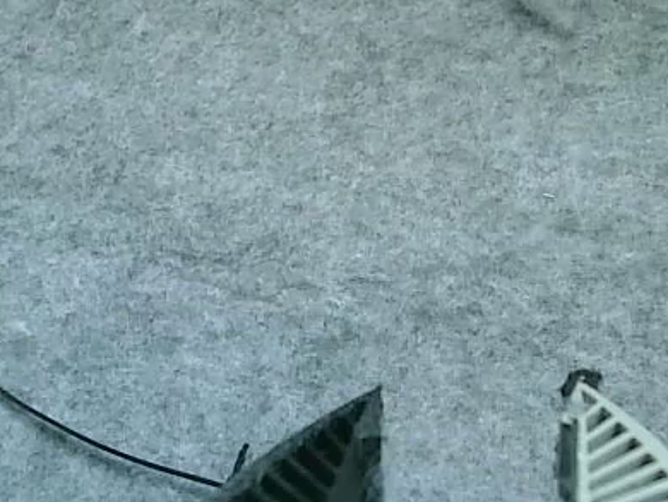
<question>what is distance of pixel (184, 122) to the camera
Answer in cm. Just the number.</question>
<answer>25</answer>
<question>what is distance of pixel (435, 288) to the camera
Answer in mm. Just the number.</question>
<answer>208</answer>
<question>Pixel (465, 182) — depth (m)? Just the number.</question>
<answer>0.22</answer>
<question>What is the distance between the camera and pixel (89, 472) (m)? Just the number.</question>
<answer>0.20</answer>
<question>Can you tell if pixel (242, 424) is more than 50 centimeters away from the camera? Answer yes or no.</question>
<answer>No</answer>
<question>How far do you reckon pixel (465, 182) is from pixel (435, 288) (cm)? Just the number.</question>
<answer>3</answer>
